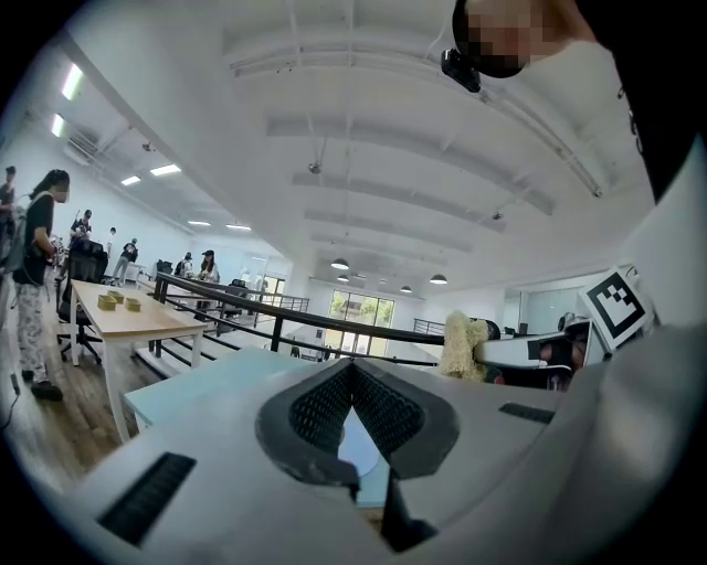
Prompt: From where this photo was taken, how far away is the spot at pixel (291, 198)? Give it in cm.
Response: Around 428.6 cm.

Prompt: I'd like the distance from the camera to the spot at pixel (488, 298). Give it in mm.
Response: 4526 mm from the camera.

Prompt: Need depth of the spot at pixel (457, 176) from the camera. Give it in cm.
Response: Maybe 278.0 cm.

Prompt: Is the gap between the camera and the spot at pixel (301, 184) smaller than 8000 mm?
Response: Yes

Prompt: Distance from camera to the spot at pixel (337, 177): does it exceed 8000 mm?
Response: No

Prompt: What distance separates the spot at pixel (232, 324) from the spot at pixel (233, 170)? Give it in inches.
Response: Somewhere around 90.7 in.

